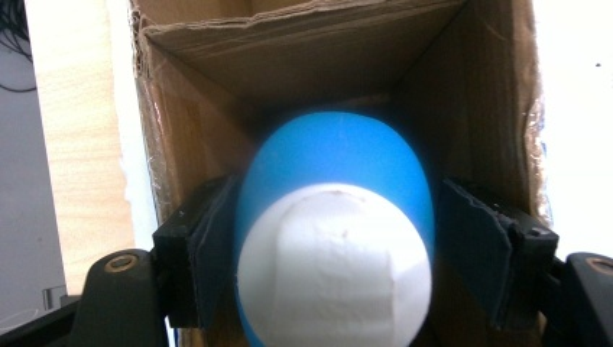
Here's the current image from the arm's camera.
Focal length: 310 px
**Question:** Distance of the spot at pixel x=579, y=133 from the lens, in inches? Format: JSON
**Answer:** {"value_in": 8.9}

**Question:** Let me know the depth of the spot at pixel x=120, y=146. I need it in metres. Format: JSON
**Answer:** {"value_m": 0.274}

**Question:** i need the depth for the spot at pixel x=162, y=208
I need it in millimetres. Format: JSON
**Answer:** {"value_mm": 74}

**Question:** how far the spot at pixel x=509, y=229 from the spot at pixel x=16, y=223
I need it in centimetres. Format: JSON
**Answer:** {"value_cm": 136.6}

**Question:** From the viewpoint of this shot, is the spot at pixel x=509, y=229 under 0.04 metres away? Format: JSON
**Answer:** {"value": false}

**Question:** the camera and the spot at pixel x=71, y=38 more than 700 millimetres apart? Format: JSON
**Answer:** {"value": false}

